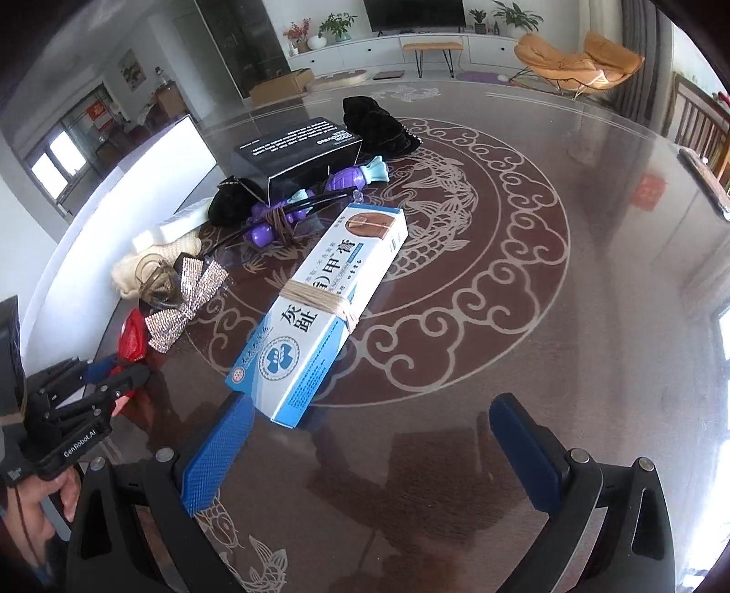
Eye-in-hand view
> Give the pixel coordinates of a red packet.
column 132, row 337
